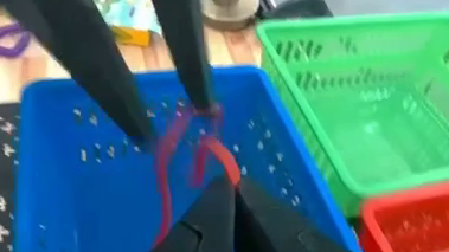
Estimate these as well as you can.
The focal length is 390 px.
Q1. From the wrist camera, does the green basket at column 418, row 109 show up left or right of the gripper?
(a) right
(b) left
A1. (a)

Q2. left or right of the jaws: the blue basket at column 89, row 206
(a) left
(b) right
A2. (a)

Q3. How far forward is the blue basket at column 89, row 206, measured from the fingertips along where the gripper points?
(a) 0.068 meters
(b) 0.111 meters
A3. (a)

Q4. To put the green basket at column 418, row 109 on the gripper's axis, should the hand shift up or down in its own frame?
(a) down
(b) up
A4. (a)

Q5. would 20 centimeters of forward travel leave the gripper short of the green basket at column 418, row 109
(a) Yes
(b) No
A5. (b)

